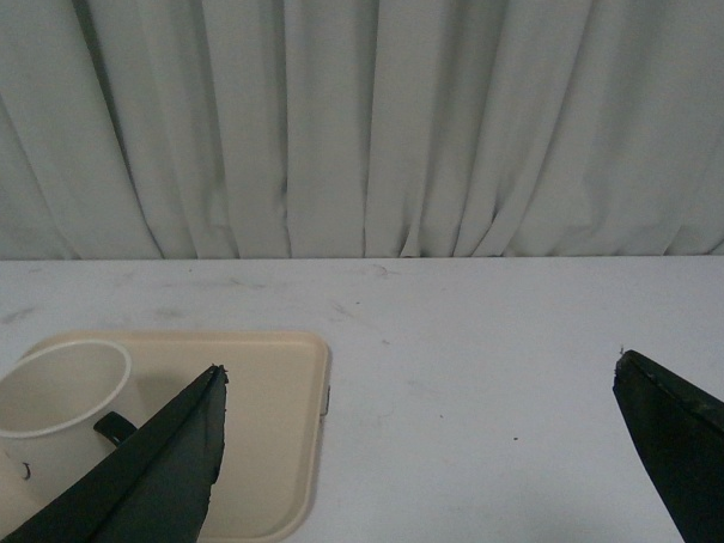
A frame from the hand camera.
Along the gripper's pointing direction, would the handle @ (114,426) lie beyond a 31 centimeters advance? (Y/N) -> N
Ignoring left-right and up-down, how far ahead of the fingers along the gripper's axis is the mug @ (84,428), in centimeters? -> roughly 12.5 centimeters
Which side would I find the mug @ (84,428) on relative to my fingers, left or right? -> left
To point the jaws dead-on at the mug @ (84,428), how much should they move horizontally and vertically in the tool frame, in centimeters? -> 18.1 centimeters left, 16.7 centimeters down
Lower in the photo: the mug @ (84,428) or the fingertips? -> the mug @ (84,428)
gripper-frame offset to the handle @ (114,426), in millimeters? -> 165 millimeters left, 169 millimeters down, 129 millimeters forward
